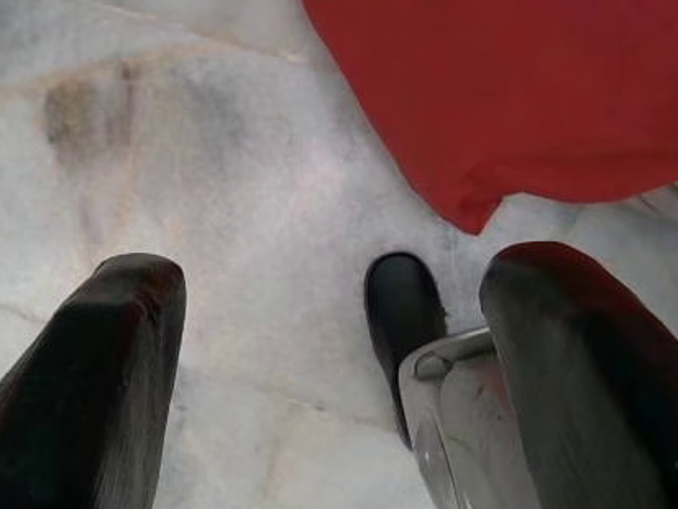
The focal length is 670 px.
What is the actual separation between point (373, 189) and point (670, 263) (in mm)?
284

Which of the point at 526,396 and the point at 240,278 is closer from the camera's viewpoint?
the point at 526,396

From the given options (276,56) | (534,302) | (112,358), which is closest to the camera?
(112,358)

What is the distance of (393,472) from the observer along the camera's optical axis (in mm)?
653

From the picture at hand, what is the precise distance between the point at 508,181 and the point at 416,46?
0.113m

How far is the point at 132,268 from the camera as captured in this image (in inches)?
3.48

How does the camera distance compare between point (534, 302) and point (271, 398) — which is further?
point (271, 398)

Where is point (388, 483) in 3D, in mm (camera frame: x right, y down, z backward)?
(46, 222, -654)

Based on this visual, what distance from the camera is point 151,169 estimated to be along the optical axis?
632 millimetres

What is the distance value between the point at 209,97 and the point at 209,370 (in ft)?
0.872

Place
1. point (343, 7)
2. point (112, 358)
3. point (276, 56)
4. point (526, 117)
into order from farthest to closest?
point (276, 56) > point (343, 7) > point (526, 117) > point (112, 358)

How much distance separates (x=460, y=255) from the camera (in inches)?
25.05

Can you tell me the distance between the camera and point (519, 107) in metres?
0.398

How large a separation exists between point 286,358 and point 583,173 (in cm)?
34.0

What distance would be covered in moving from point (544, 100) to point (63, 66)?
18.50 inches

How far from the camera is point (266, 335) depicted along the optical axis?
2.109 ft

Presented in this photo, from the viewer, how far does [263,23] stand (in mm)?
620

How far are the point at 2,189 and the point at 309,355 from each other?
1.140 feet

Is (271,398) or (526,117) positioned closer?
(526,117)

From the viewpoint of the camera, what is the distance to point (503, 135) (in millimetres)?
423

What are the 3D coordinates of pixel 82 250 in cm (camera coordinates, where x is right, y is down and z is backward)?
(-25.5, -0.4, -63.9)

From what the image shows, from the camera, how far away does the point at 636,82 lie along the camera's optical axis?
33.3cm

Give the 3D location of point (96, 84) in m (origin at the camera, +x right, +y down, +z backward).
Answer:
(-0.239, -0.167, -0.628)
